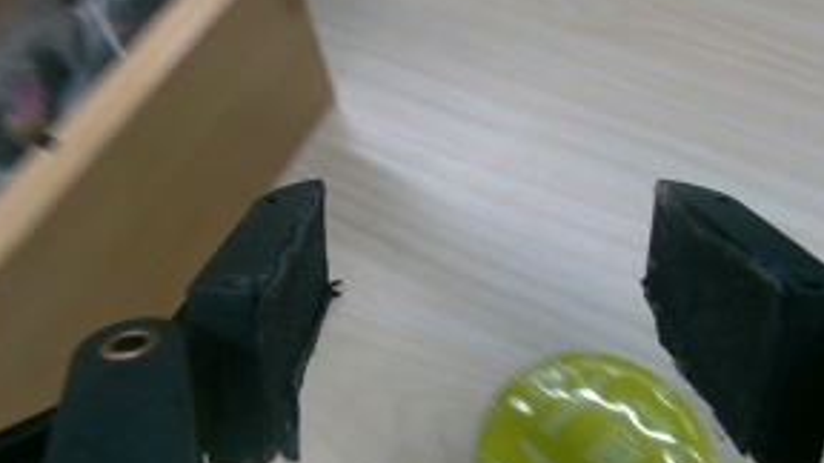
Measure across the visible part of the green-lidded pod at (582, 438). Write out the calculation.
True size ~ 5.0 cm
Edge pixels: (479, 438), (708, 438)
Size in the image = 708 - 479 = 229 px
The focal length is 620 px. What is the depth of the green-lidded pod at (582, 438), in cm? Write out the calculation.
Distance = focal length * true size / size in the image = 620 * 5.0 / 229 = 13.5 cm
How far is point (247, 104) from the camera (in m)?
0.184
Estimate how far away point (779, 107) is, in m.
0.220
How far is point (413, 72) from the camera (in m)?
0.239
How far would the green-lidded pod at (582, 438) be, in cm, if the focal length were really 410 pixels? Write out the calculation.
Distance = focal length * true size / size in the image = 410 * 5.0 / 229 = 9.0 cm
